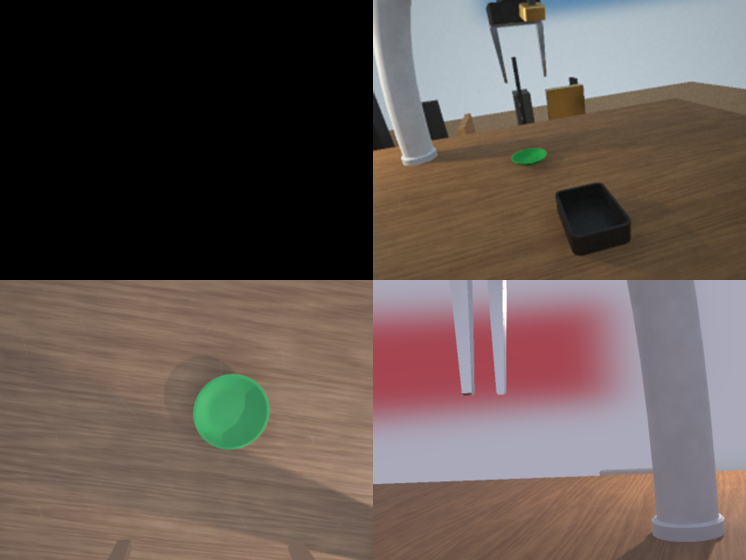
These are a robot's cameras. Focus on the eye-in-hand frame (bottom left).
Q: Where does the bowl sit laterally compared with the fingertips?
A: Maybe 3.5 centimeters to the right.
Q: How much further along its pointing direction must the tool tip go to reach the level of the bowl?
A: 19.1 centimeters forward.
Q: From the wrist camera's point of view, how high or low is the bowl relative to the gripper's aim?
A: 3.4 centimeters up in the wrist view.
